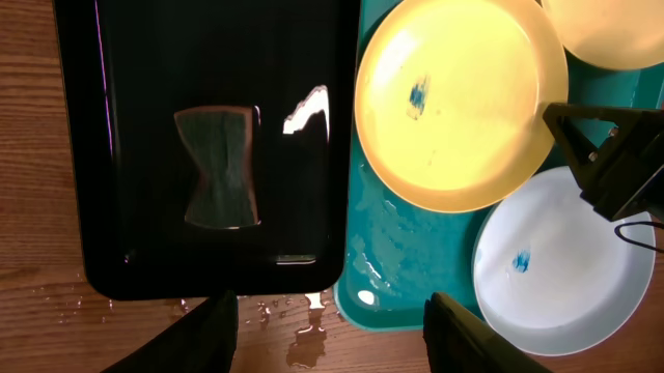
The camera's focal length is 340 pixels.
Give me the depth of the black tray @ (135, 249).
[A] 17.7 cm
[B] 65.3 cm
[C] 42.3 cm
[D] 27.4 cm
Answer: D
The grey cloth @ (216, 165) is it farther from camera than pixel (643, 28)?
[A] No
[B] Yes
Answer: A
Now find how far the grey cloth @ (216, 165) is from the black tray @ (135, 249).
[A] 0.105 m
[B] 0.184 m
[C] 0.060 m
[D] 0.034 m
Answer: A
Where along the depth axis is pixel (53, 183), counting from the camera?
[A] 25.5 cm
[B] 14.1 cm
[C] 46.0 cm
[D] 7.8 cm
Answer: A
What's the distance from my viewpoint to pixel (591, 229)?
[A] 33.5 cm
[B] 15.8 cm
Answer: A
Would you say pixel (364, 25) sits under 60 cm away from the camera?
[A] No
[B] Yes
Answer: B
